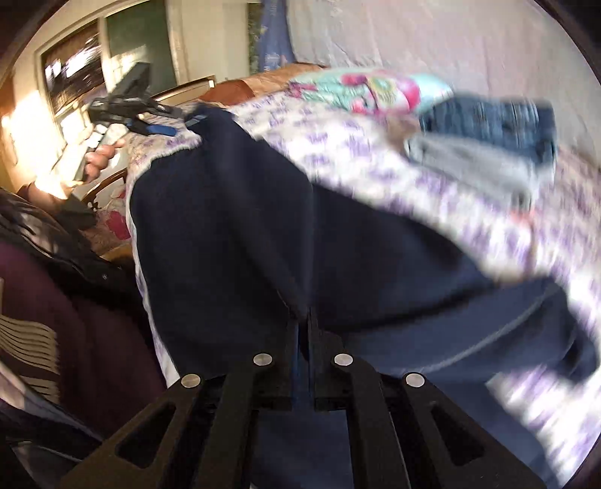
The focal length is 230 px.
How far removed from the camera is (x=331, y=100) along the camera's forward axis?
0.542 meters

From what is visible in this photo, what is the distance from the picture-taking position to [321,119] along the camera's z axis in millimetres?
477

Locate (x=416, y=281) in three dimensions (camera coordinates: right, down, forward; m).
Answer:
(0.079, 0.017, 0.147)

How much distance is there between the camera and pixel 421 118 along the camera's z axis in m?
0.259

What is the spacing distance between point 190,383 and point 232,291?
0.101 m

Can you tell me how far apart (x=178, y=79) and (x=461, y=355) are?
76.68 inches

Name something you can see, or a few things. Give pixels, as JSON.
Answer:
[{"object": "pants", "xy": [233, 233]}]

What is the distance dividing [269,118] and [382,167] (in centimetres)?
35.1

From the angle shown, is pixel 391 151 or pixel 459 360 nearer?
pixel 459 360

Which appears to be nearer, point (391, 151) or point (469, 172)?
point (469, 172)

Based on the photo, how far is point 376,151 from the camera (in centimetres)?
37.5

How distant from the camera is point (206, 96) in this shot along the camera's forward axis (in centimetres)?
73.9

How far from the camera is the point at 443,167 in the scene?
0.274 meters

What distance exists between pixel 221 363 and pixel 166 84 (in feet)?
6.289

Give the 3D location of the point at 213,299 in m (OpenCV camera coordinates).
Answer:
(-0.064, 0.031, 0.158)

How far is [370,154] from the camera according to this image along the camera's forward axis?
1.212 feet

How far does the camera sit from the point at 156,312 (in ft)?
0.493
